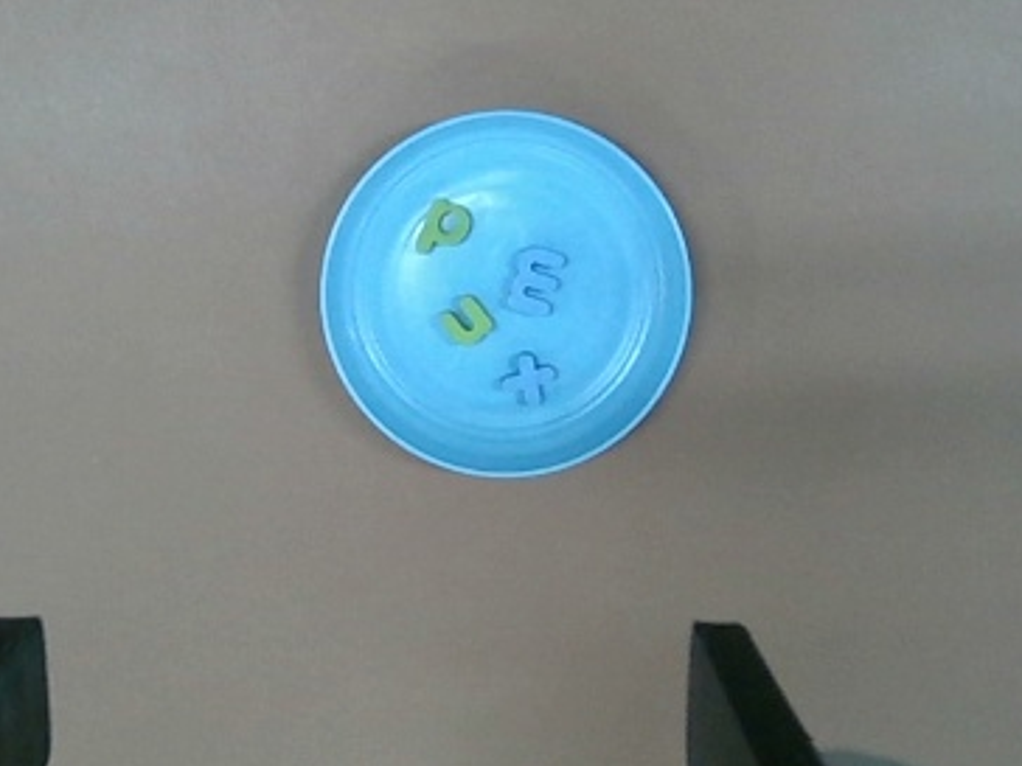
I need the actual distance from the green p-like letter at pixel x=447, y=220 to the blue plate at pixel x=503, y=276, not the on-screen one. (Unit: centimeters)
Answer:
That's roughly 4.4 cm.
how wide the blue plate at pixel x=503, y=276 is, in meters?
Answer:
My estimate is 0.199 m.
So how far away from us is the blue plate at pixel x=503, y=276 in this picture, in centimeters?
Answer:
Its depth is about 60.7 cm.
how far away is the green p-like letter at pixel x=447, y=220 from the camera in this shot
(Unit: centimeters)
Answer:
Roughly 60.4 cm.
